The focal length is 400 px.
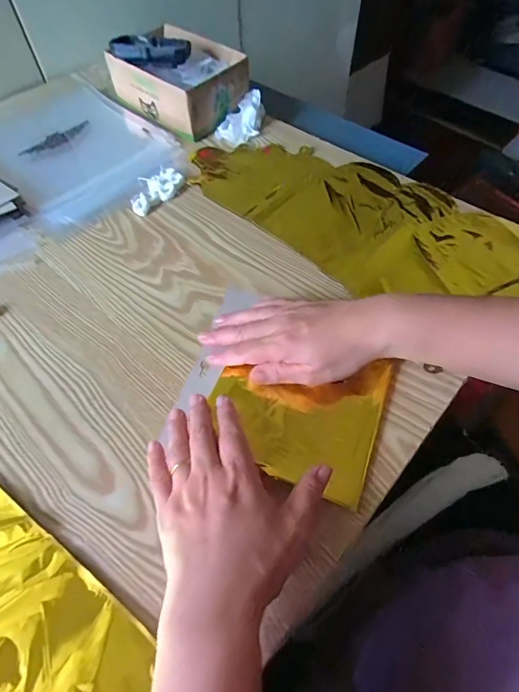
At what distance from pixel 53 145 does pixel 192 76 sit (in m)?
0.223

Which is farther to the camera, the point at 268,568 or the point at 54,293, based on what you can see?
the point at 54,293

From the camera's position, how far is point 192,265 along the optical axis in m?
0.446

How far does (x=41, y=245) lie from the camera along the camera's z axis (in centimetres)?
47.1

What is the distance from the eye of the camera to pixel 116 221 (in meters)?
0.490

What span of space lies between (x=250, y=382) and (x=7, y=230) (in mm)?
368

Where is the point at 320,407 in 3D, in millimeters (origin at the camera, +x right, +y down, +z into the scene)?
(53, 53, 347)

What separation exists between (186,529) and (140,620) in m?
0.080

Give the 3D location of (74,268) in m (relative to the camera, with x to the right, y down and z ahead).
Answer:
(-0.208, -0.087, 0.445)

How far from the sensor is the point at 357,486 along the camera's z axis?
31.0 cm

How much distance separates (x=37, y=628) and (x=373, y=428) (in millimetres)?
280

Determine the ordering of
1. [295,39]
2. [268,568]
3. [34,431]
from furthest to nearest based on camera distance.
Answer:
1. [295,39]
2. [34,431]
3. [268,568]

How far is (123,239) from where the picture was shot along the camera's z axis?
471mm

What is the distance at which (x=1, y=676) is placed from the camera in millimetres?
250

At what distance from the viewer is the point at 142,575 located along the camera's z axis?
0.281 meters

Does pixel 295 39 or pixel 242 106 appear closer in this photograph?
pixel 242 106

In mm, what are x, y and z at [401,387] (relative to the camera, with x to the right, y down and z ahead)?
(127, 37, 355)

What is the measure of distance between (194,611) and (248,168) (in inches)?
19.61

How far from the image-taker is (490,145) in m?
1.819

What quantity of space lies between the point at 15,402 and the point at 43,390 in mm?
25

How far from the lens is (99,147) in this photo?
0.577 meters

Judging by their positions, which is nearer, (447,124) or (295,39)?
(295,39)

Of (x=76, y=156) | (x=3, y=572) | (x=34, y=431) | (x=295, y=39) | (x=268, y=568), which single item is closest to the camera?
(x=268, y=568)
